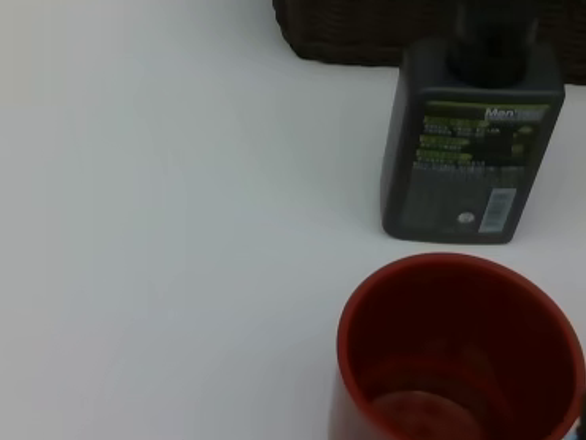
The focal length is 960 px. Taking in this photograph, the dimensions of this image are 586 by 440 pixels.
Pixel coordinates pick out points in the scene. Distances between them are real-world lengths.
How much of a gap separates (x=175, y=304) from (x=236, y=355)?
0.129 feet

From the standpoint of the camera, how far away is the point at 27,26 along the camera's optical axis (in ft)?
1.84

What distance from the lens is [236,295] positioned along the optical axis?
0.45 meters

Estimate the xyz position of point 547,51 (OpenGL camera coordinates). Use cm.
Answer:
(10.7, 7.1, -41.3)

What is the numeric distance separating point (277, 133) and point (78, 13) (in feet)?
0.50

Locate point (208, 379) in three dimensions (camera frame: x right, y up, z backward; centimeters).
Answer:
(-3.7, -7.0, -42.5)

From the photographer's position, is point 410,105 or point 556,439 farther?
point 410,105

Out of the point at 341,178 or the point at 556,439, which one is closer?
the point at 556,439

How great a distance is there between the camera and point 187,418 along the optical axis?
0.41 meters

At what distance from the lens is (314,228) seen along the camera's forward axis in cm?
48.0

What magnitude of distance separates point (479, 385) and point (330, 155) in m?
0.16

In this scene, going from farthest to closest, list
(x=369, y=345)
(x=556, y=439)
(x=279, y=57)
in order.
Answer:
(x=279, y=57), (x=369, y=345), (x=556, y=439)

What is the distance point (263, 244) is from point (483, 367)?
12.5cm

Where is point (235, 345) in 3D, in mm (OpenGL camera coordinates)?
(-26, -57, -436)

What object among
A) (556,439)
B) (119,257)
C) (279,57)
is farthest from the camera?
(279,57)

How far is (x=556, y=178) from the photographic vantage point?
1.672ft

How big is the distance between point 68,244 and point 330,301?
130 millimetres

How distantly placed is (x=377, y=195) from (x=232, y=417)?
14.4 centimetres

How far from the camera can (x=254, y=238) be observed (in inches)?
18.68

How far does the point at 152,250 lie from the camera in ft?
1.53

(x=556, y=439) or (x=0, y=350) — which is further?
(x=0, y=350)

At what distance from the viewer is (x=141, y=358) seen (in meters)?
0.43

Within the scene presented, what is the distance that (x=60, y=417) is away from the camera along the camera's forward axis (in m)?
0.41
